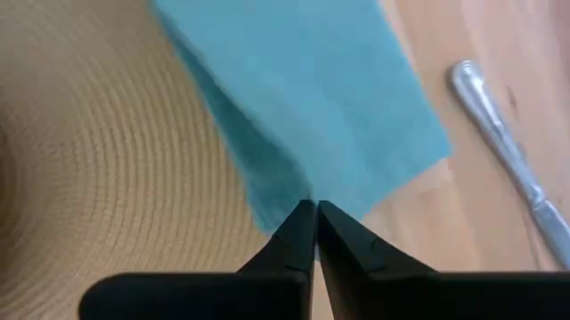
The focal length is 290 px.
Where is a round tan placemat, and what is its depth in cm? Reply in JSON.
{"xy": [123, 201], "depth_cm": 16.2}
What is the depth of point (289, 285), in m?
0.034
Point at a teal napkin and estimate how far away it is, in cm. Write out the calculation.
Position in the image: (333, 133)
Edges: (219, 127), (397, 42)
Span in the image = sqrt((397 - 219)^2 + (127 - 42)^2) = 197 px
Actual span ≈ 12.0 cm
Distance = focal length * actual span / span in the image = 290 * 12.0 / 197 = 17.7 cm
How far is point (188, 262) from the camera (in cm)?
16.9
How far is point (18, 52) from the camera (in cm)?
15.2
